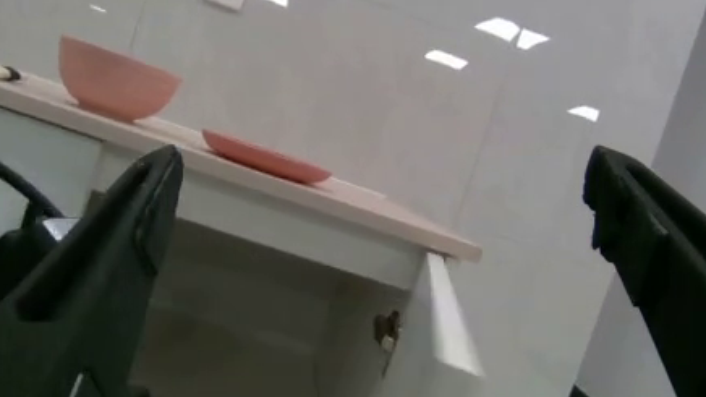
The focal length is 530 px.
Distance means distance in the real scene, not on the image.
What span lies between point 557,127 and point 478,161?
201mm

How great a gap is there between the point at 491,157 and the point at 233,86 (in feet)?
1.933

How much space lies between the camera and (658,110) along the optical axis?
1.221 meters

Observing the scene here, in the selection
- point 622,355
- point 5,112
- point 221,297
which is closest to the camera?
point 5,112

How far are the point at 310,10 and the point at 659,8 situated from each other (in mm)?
803

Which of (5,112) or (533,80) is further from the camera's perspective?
(533,80)

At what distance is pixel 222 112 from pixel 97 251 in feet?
3.528

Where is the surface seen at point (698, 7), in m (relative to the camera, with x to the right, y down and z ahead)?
(0.799, -0.443, 1.202)

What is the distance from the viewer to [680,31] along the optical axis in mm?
1209

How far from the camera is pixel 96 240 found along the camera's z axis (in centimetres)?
9.4

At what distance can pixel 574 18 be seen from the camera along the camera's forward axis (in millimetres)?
1177

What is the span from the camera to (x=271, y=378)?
0.900 m

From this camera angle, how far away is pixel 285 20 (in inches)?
43.84

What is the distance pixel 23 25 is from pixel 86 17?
129 millimetres

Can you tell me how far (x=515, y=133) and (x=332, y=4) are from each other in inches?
19.59

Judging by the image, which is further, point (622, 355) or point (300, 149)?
point (622, 355)

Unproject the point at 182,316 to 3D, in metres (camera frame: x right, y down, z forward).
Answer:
(-0.327, 0.226, 1.017)

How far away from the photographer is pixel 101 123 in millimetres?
523

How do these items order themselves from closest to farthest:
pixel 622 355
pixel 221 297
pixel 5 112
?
pixel 5 112 < pixel 221 297 < pixel 622 355

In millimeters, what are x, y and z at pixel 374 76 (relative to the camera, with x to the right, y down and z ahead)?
(46, -264, 1146)

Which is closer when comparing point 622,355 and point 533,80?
point 533,80

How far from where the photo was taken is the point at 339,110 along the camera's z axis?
45.14 inches

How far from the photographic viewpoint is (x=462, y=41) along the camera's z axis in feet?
3.795
